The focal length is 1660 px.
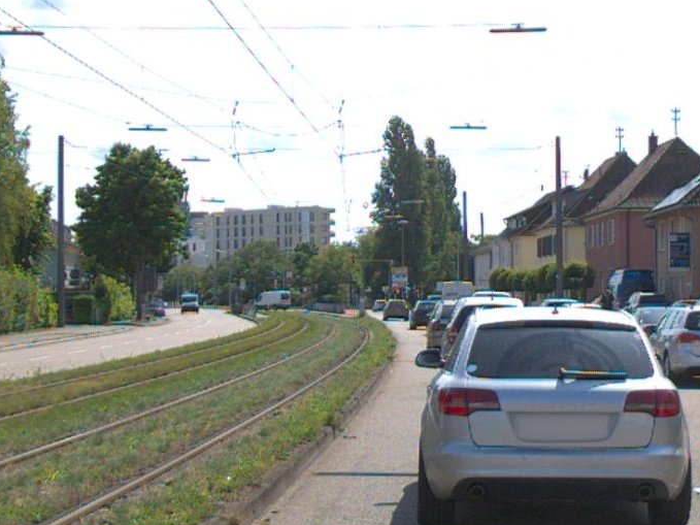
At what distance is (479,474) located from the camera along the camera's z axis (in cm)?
1011

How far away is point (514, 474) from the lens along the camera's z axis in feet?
32.8

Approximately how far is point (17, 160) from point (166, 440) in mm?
62824

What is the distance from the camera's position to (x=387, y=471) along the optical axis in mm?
15057

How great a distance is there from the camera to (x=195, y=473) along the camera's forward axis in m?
13.3

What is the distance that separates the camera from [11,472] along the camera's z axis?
45.2ft

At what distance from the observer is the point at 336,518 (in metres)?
11.9

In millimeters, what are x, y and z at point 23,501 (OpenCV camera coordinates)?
(-2272, 1596, 11910)

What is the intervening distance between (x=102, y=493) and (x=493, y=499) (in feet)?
10.5

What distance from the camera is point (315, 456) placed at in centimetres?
1603

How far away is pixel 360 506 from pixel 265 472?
1.04 m

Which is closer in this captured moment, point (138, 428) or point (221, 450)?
point (221, 450)

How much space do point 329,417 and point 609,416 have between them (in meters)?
9.21

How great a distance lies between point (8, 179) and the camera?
254 feet

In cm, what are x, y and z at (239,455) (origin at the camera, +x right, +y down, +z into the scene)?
(-97, 164, 1500)

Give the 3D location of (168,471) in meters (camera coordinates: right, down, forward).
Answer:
(-1.47, 1.63, 13.81)

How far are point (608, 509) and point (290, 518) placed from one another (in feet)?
8.55

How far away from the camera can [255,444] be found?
15953 mm

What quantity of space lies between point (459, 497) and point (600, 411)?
1.01m
